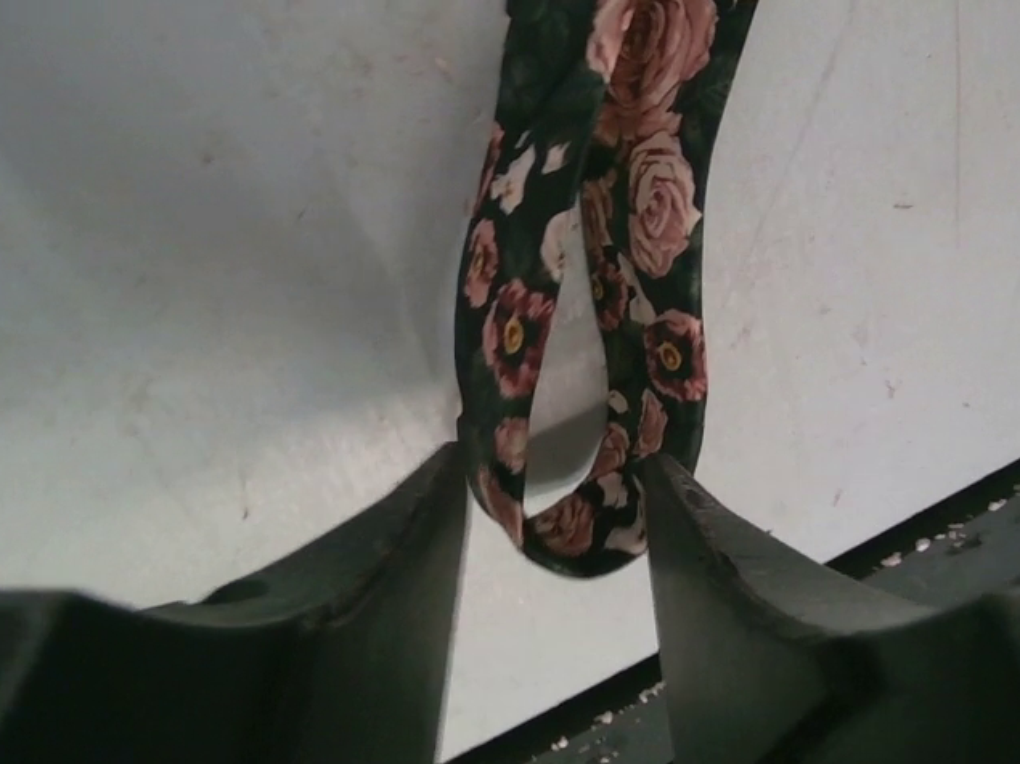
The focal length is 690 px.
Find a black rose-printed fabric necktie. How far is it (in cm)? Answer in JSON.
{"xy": [644, 124], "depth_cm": 14.0}
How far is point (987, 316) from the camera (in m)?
0.219
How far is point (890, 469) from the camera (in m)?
0.233
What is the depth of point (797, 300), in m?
0.194
